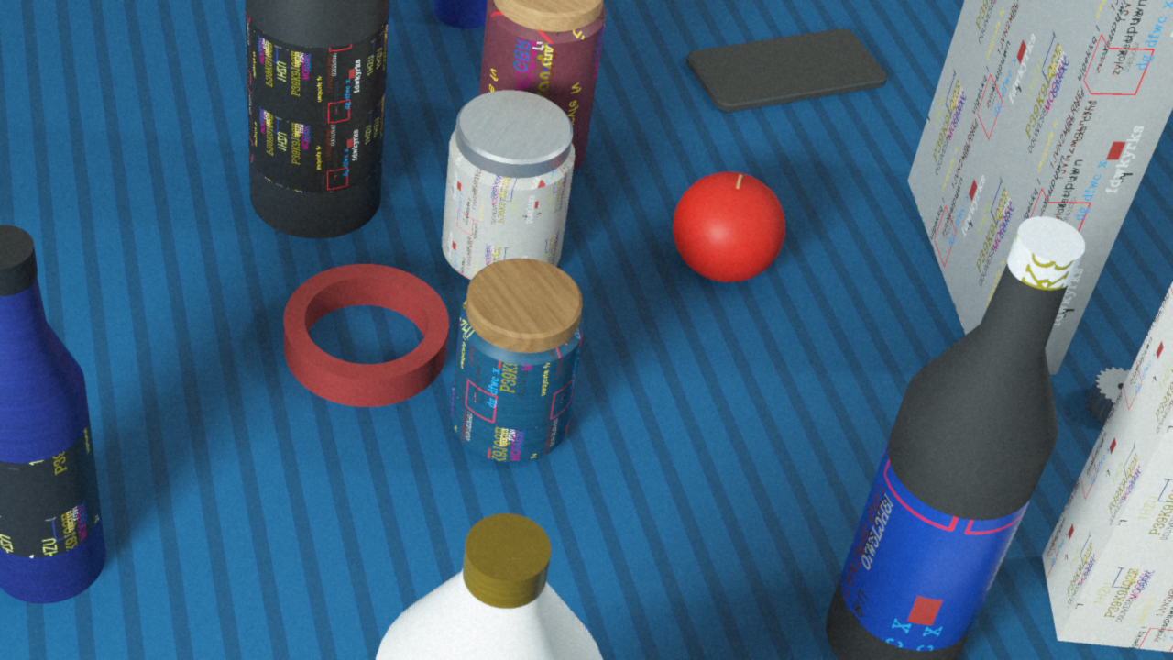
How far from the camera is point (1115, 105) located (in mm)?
1001

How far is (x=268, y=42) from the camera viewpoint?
42.20 inches

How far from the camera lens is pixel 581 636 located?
0.663 metres

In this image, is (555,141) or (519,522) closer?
(519,522)

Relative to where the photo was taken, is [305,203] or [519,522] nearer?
[519,522]

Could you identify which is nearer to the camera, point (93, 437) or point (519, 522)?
point (519, 522)

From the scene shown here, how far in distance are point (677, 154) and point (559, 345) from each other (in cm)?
32.9

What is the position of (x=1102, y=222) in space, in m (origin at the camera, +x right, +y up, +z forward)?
(0.311, 0.065, 1.067)

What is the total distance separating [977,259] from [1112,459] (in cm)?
23.8

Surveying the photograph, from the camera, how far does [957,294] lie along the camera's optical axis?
3.915ft

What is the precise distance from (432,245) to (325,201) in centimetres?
7.8

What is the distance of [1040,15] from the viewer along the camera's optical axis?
1059mm

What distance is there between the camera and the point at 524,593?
61.4 cm

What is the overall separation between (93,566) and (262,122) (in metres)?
0.314

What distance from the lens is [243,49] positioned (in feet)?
4.296

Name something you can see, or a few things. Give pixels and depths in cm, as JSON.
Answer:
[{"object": "phone", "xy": [785, 70], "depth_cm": 135.6}, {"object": "jar", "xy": [507, 181], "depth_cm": 109.4}]

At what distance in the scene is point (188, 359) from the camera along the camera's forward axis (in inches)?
42.67

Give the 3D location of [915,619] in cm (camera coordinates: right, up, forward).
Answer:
(17.2, -15.1, 92.3)
